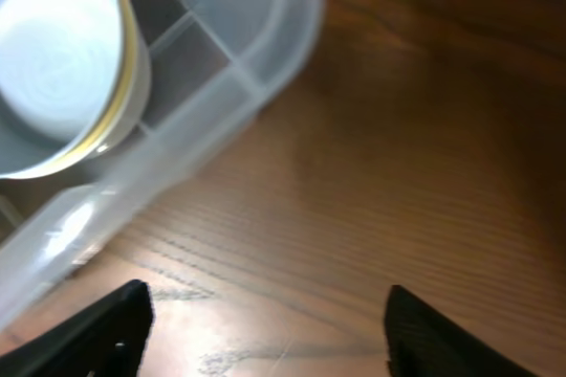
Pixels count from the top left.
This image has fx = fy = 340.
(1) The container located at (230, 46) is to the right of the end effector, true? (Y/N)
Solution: N.
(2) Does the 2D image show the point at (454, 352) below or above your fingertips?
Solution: Below.
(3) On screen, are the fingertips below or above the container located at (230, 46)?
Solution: Below.
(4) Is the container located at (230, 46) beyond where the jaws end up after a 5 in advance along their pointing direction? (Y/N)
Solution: Y.
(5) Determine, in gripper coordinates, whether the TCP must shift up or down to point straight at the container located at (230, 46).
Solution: Up.
